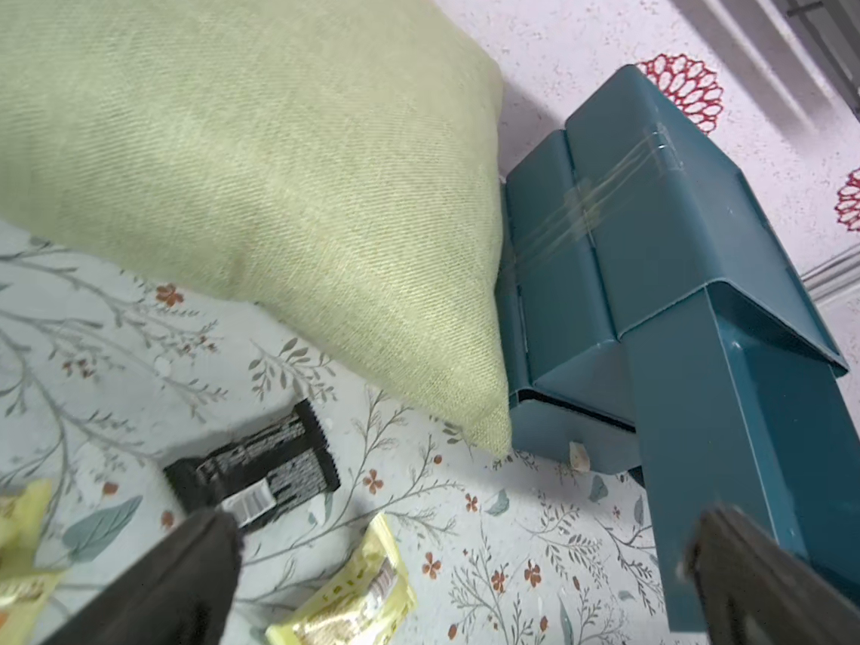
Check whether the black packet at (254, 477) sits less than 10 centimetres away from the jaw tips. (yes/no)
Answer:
no
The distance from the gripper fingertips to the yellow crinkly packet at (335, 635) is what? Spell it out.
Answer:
twenty-one centimetres
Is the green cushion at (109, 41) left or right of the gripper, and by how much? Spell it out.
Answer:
left fifteen centimetres
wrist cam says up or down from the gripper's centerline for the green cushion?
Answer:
up
